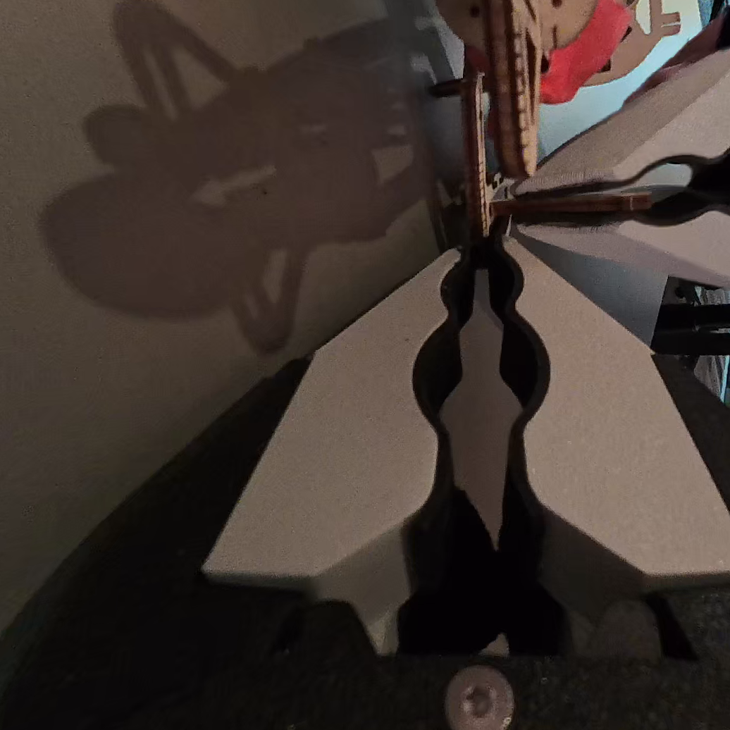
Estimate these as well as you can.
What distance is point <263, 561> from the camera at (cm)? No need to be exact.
7

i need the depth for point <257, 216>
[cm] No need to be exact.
11

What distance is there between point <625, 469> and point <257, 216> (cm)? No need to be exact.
7

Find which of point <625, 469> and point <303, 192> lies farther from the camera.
point <303, 192>

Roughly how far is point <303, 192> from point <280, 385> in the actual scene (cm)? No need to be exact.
4

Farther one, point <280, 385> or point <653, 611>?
point <280, 385>

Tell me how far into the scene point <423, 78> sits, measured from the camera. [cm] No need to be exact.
14

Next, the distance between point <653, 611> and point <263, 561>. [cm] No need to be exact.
4

